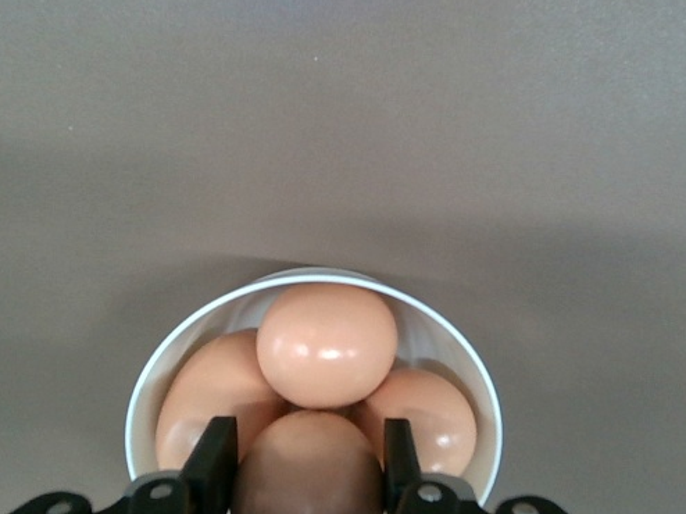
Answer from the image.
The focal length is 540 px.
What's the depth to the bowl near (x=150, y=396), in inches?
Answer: I'd estimate 6.6 in.
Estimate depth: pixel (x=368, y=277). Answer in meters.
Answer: Somewhere near 0.190 m.
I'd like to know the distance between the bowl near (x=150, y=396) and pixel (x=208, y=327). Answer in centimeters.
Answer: 2.9 cm
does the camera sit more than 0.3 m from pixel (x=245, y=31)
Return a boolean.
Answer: False
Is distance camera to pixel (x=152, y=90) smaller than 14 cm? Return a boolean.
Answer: False
